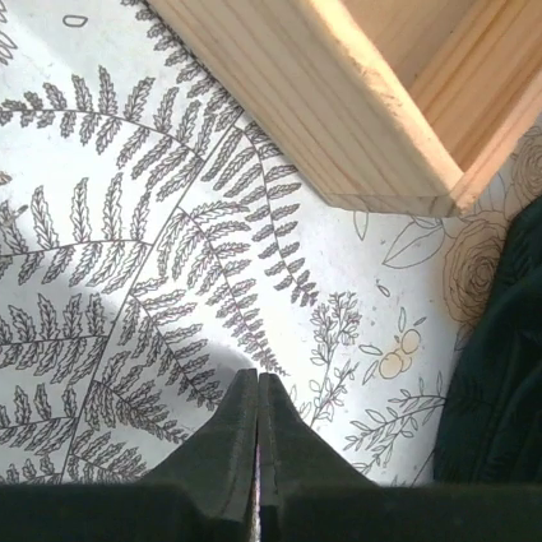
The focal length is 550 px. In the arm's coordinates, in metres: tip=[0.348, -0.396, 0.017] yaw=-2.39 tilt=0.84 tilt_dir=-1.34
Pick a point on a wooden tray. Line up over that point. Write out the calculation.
Wooden tray: at (395, 89)
Spot straight below the gripper: (251, 375)
Gap right in the image ≈ 0.003 m
Gap up in the image ≈ 0.067 m
Image right, in the arm's axes = (cos(yaw), sin(yaw)) = (cos(-2.39), sin(-2.39)) = (-0.731, -0.683)
Image up, in the arm's axes = (-sin(yaw), cos(yaw)) = (0.683, -0.731)
Move = gap right × image right + gap up × image up = 0.003 × (-0.731, -0.683) + 0.067 × (0.683, -0.731) = (0.044, -0.051) m
Goal = tip + move = (0.348, -0.396) + (0.044, -0.051) = (0.392, -0.447) m
Length of the move = √(0.044² + (-0.051)²) = 0.067 m
Lined up before the move (within 0.02 m)? 0.067 ≥ 0.02, so no
